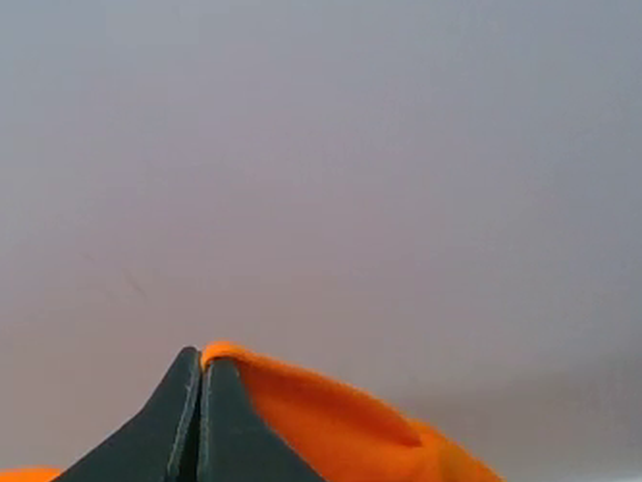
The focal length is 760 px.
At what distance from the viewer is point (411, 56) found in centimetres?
30.4

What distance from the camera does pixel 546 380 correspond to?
1.537 ft

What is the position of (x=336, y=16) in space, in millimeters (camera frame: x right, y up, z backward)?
(5, 85, -291)

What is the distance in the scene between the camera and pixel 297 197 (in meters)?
0.35

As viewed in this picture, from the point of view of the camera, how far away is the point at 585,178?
0.35m

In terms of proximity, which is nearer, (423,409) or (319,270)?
(319,270)

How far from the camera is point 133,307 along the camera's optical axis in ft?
1.35

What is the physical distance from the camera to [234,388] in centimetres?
11.8

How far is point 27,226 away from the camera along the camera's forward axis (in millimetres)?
364

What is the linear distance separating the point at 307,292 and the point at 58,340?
0.15m

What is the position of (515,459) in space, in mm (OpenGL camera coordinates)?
(134, -152, -537)

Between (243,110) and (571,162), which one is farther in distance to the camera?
(571,162)

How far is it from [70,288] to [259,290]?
102 mm

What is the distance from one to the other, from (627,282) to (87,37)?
0.29 metres

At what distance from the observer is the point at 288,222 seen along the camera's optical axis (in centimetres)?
36.6

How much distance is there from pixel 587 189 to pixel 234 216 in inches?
6.36

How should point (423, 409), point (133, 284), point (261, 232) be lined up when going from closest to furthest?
1. point (261, 232)
2. point (133, 284)
3. point (423, 409)

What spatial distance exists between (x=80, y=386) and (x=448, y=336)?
0.751ft

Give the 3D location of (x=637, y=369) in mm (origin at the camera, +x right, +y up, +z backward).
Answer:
(183, -75, -461)

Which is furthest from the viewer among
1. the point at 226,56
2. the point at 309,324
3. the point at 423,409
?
the point at 423,409

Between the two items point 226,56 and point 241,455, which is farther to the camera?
point 226,56

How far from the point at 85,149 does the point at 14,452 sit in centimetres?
30.0

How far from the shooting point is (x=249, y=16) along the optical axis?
29.0cm
